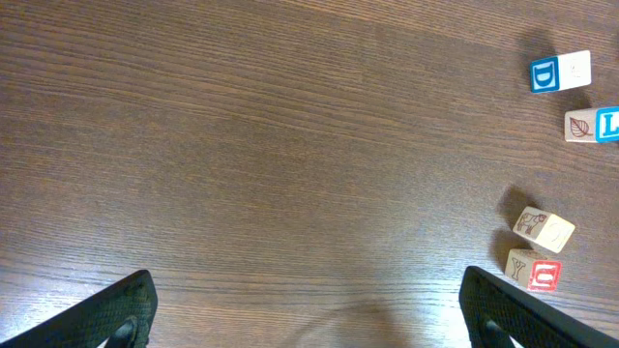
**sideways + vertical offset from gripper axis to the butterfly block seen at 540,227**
Right 21.8 cm, down 10.2 cm.

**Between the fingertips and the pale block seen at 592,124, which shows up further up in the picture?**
The pale block seen at 592,124.

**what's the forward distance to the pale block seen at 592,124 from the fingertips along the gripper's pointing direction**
About 20.6 cm.

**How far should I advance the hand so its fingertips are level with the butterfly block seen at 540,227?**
About 17.2 cm.

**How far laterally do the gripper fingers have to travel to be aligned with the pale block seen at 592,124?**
Right 25.8 cm.

